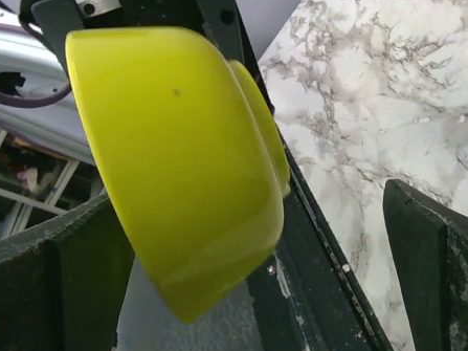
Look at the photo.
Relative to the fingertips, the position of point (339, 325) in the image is lower.
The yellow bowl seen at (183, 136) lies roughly 4.8 centimetres from the fingertips.
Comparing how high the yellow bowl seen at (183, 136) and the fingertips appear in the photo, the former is higher.
